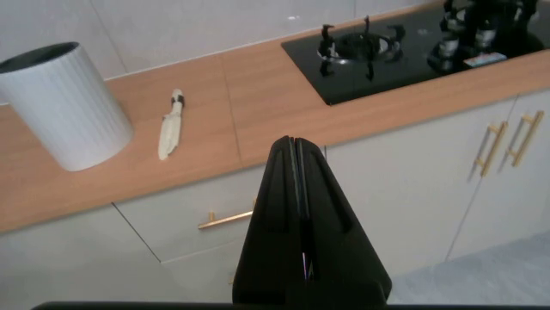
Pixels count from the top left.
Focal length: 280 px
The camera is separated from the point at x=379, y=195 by 60.0 centimeters.
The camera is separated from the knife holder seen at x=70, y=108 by 45.4 centimeters.
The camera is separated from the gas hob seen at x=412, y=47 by 66.5 centimeters.
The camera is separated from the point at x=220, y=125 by 54.1 centimeters.
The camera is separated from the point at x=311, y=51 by 74.7 centimeters.
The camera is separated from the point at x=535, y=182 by 71.8 centimeters.
